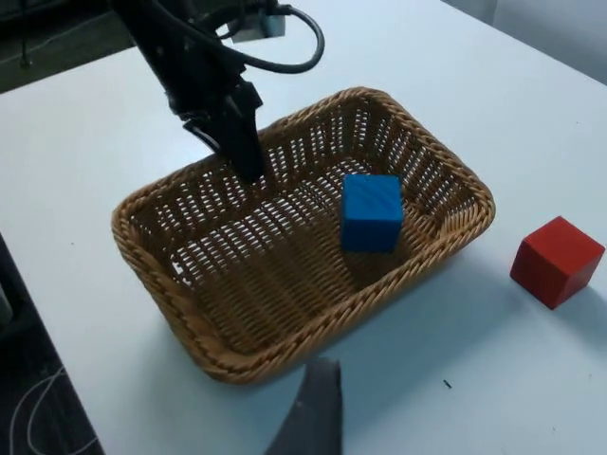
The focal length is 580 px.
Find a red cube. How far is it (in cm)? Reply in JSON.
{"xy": [556, 261], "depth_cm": 48.5}
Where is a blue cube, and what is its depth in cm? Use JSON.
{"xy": [371, 210], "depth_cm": 51.3}
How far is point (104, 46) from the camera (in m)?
2.294
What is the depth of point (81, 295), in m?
0.542
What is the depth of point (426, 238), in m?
0.563
